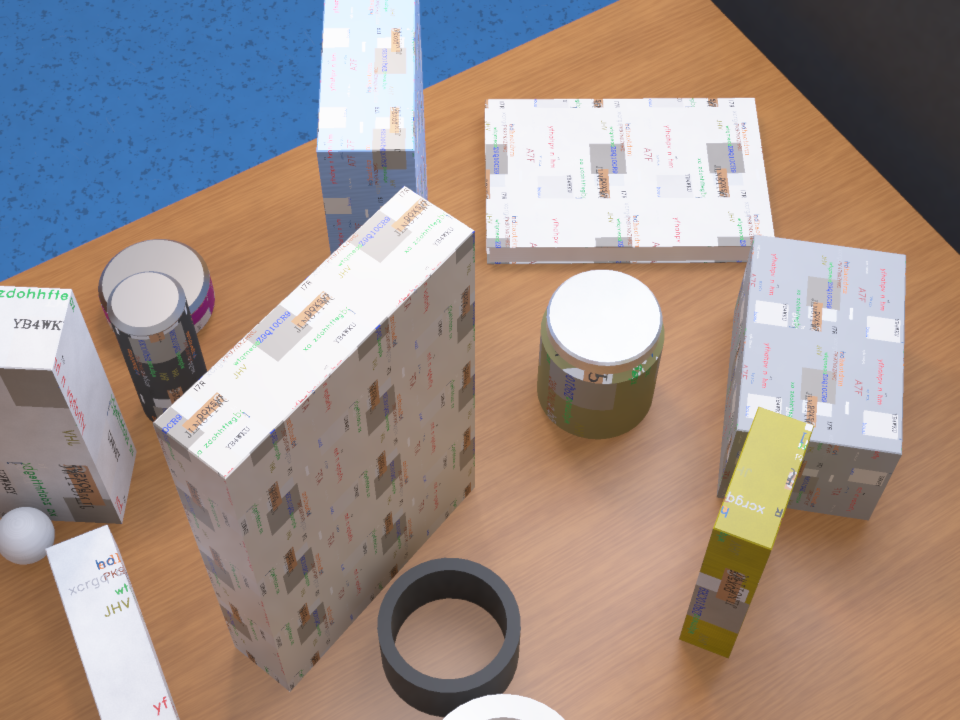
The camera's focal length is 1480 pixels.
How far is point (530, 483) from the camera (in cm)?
107.9
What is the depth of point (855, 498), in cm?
104.0
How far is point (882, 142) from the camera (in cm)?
129.7
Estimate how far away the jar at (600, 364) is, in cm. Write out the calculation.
Physical size ~ 12.5 cm
Opposite edges: (595, 438), (607, 270)
Size in pixels = sqrt((607 - 595)**2 + (438 - 270)**2) = 168 px
Depth = focal length * physical size / size in pixels = 1480 * 12.5 / 168 = 110.1 cm
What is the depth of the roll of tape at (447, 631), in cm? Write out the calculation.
Physical size ~ 9.7 cm
Opposite edges: (420, 563), (475, 698)
Size in pixels = sqrt((475 - 420)**2 + (698 - 563)**2) = 146 px
Depth = focal length * physical size / size in pixels = 1480 * 9.7 / 146 = 98.3 cm
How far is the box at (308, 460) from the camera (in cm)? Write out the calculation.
Physical size ~ 24.0 cm
Opposite edges: (208, 572), (474, 276)
Size in pixels = sqrt((474 - 208)**2 + (572 - 276)**2) = 398 px
Depth = focal length * physical size / size in pixels = 1480 * 24.0 / 398 = 89.2 cm
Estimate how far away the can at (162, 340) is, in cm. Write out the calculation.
Physical size ~ 5.2 cm
Opposite edges: (123, 356), (194, 329)
Size in pixels = sqrt((194 - 123)**2 + (356 - 329)**2) = 76 px
Depth = focal length * physical size / size in pixels = 1480 * 5.2 / 76 = 101.3 cm
